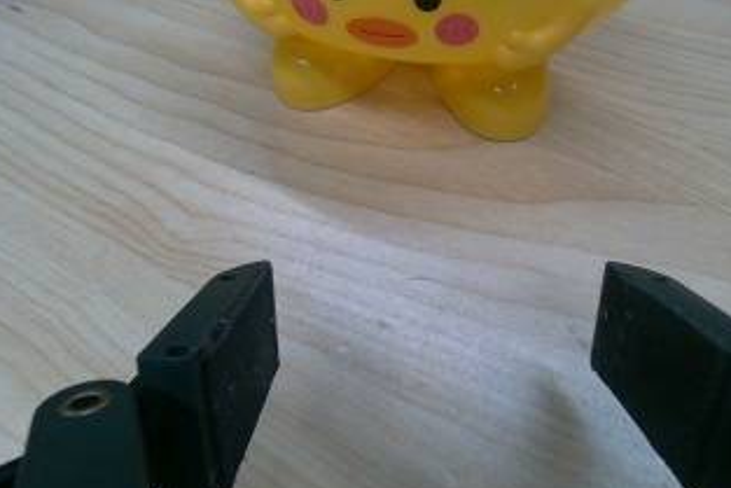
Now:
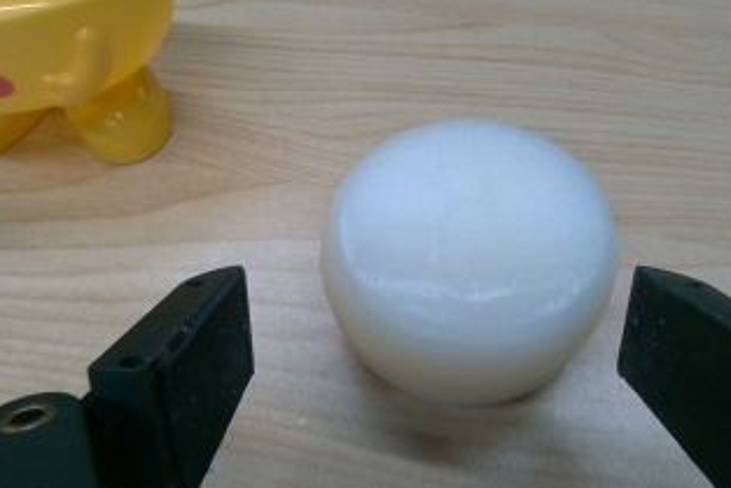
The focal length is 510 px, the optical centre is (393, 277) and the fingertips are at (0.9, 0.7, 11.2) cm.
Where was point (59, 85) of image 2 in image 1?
[522, 44]
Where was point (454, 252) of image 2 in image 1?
out of view
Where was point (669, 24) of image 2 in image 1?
out of view
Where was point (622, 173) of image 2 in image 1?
out of view
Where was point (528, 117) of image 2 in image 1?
out of view
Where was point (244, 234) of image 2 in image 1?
[651, 257]
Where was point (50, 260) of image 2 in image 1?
[425, 234]
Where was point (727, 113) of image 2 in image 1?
out of view
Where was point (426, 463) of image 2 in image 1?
out of view
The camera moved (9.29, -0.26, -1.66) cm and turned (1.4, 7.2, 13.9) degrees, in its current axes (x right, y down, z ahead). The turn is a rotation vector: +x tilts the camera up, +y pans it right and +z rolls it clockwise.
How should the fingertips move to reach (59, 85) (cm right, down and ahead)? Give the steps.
Match in image 1: (522, 44)
Lens distortion: small
Corrected for the turn = (522, 44) rotated by (-1.4, -7.2, -13.9) degrees = (399, 47)
Shift in x = 399 - 59 = 340 px
Pixels from centre = 399 - 393 = 6 px
Depth = (focal length * move right - pixels from centre * move ahead) / shift = (510 * 9.29 - 6 * (-1.66)) / 340 = (4737.9 - (-9.96)) / 340 = 4747.86 / 340 = 14.0 cm
Right of the camera = (x - centre x) * depth / focal length = (59 - 393) * 14.0 / 510 = -9.2 cm
Down from the camera = (y - centre y) * depth / focal length = (85 - 277) * 14.0 / 510 = -5.3 cm
From the fingertips = (right, down, depth) - fingertips = (-9.2, -5.3, 14.0) - (0.9, 0.7, 11.2) = (-10.1, -6.0, 2.8) cm
If I closed now, would that point be between the fingertips? no
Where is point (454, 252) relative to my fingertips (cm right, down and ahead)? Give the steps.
Match in image 1: out of view, so can't triangulate
Depth ≈ 10.5 cm
Right of the camera = (x - centre x) * depth / focal length = (454 - 393) * 10.5 / 510 = 1.3 cm
Down from the camera = (y - centre y) * depth / focal length = (252 - 277) * 10.5 / 510 = -0.5 cm
From the fingertips = (right, down, depth) - fingertips = (1.3, -0.5, 10.5) - (0.9, 0.7, 11.2) = (0.4, -1.2, -0.7) cm
If I closed now, would that point be between the fingertips? maybe
